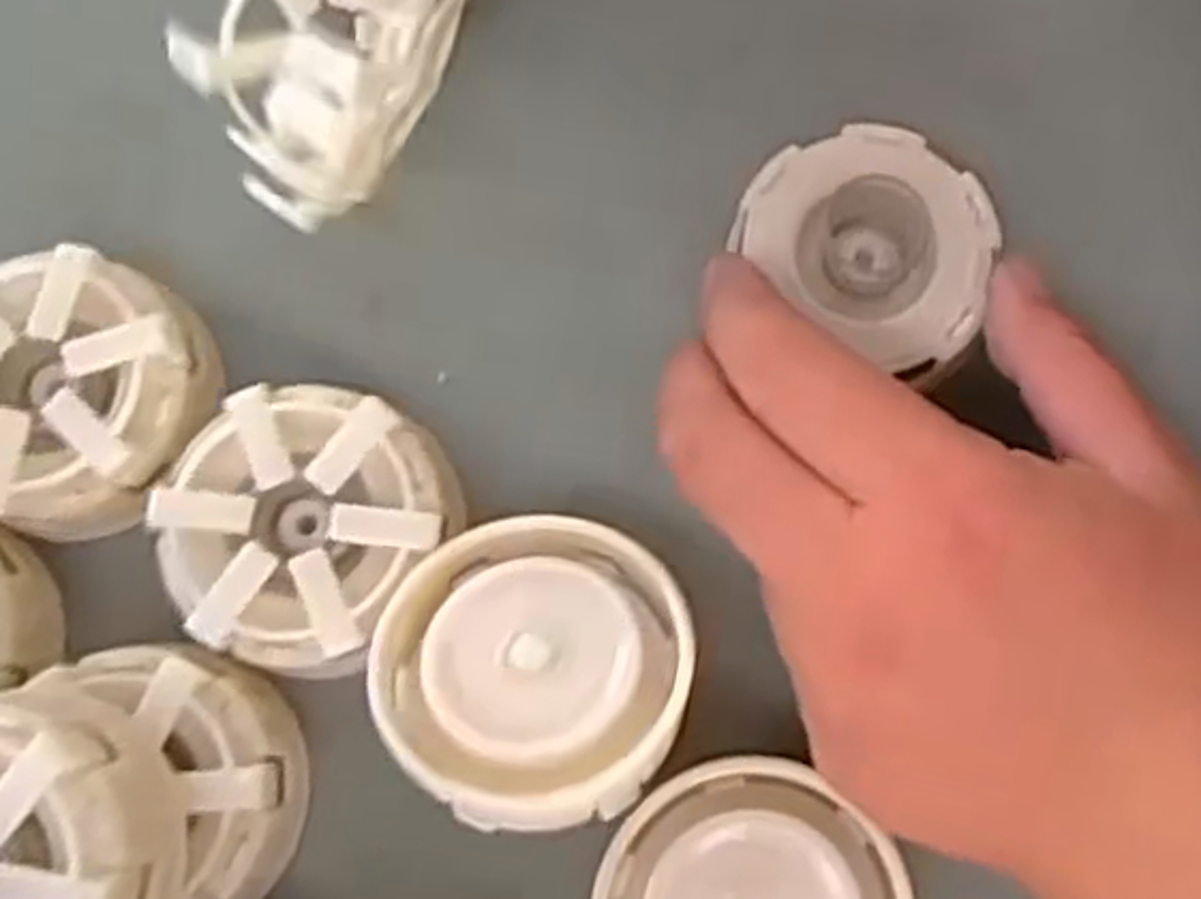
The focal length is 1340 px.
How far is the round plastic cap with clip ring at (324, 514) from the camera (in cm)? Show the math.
Edge pixels: (385, 401), (204, 647)
Real size: about 6.8 cm
Size in pixels = sqrt((385 - 204)^2 + (647 - 401)^2) = 305 px
Distance from the camera = focal length * real size / size in pixels = 1340 * 6.8 / 305 = 29.9 cm
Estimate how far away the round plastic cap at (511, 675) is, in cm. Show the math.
Edge pixels: (364, 671), (696, 669)
Real size: about 6.9 cm
Size in pixels = sqrt((696 - 364)^2 + (671 - 669)^2) = 332 px
Distance from the camera = focal length * real size / size in pixels = 1340 * 6.9 / 332 = 27.8 cm
